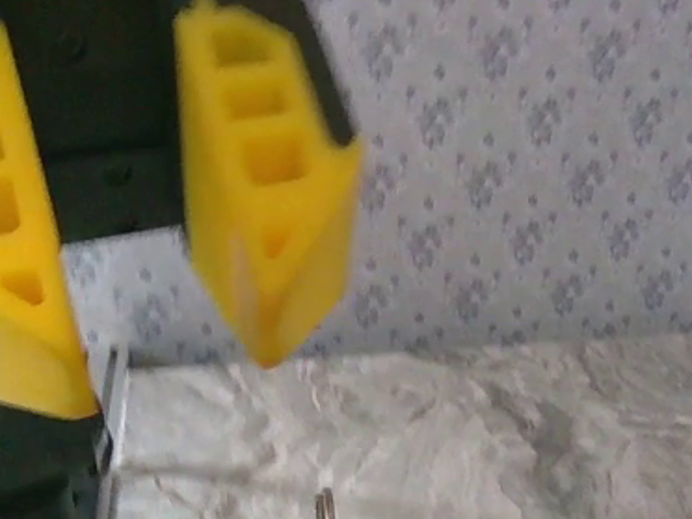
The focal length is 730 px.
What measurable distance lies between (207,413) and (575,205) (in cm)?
45.2

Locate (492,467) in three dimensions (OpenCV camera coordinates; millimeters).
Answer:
(115, 165, 567)

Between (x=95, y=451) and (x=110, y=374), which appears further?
(x=110, y=374)

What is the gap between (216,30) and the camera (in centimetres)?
13.1

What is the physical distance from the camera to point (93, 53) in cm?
14.7

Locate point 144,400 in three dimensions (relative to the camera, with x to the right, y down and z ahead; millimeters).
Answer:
(-182, 128, 642)

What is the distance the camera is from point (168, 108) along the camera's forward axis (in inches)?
6.36

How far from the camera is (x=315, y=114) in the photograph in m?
0.125

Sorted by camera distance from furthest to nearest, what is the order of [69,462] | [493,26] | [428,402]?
[493,26] > [428,402] > [69,462]

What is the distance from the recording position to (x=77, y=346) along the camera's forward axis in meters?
0.095

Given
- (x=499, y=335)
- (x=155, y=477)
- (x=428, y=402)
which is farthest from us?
(x=499, y=335)

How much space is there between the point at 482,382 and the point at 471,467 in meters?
0.140

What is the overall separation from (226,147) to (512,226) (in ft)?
2.310

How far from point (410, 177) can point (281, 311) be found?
2.137ft

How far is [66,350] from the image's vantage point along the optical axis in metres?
0.094

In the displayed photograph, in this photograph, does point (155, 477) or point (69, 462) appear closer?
point (69, 462)

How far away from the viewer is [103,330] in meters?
0.726

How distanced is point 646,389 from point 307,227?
2.178ft

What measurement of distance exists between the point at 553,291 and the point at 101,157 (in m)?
0.734

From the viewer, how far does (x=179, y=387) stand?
2.186 feet

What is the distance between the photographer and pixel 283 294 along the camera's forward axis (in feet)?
0.348

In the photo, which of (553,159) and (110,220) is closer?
(110,220)

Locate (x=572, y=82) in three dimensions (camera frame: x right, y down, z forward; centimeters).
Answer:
(22.7, -17.7, 75.4)
